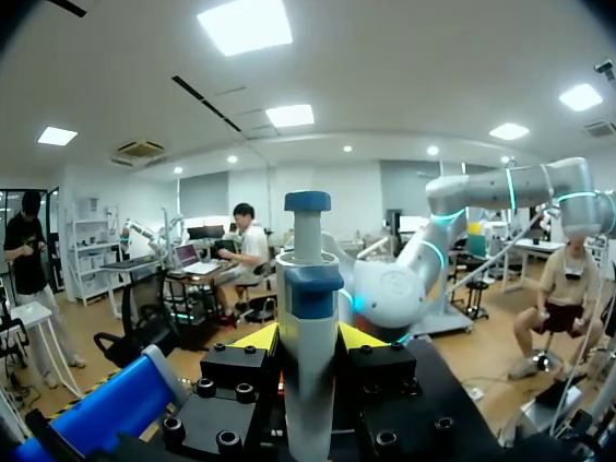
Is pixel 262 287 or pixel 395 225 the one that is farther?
pixel 395 225

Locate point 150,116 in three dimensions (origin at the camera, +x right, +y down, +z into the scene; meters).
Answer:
(-1.973, -1.464, 2.154)

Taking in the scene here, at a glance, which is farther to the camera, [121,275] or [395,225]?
[395,225]

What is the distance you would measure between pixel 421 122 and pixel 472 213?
322.0 cm

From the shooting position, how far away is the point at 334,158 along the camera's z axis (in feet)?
17.048

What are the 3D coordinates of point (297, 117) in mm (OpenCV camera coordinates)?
(-143, -1611, 3010)

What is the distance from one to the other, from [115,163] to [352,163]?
5.107 metres

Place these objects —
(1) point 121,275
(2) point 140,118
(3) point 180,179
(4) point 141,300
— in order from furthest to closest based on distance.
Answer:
1. (3) point 180,179
2. (1) point 121,275
3. (2) point 140,118
4. (4) point 141,300

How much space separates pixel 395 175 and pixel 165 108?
4922 mm

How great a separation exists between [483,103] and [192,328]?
14.781 feet

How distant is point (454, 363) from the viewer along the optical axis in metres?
1.399

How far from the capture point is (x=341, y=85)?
2225 millimetres

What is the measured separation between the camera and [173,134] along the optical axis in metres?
2.915

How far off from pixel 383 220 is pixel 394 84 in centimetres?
353.7

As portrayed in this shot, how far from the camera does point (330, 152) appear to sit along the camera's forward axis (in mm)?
4608

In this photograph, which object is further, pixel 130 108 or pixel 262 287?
pixel 262 287

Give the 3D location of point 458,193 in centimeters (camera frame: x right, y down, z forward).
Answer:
(37.8, -9.6, 49.2)

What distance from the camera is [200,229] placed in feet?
17.880

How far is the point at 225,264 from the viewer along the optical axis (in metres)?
2.302

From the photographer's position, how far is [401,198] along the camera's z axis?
5.234 metres

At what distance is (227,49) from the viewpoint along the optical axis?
1.354 meters

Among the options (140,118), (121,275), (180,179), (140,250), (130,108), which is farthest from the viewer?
(180,179)

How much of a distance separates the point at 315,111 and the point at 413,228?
3.497 metres
